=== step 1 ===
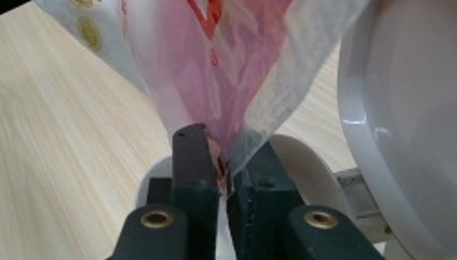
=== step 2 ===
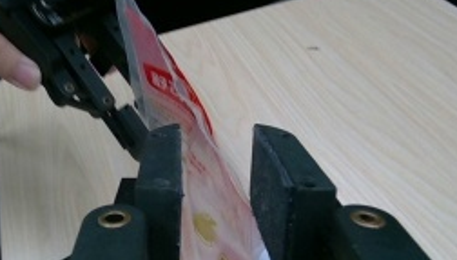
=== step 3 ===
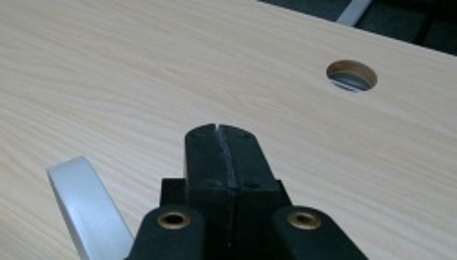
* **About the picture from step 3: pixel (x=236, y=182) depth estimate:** 8 centimeters
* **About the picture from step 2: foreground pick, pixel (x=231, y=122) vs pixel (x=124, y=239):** Pixel (x=124, y=239)
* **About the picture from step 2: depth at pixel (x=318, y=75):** 46 centimeters
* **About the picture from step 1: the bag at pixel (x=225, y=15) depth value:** 9 centimeters
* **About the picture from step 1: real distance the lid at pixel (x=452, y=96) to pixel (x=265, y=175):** 5 centimeters
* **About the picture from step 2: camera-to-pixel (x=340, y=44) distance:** 50 centimeters
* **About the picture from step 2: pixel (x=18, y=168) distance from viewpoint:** 36 centimeters
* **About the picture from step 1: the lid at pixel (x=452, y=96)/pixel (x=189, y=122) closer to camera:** The lid at pixel (x=452, y=96)
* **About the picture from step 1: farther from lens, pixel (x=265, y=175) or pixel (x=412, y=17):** Pixel (x=412, y=17)
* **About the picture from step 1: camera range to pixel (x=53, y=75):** 39 centimeters
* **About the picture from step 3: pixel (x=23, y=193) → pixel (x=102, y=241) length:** 27 centimeters
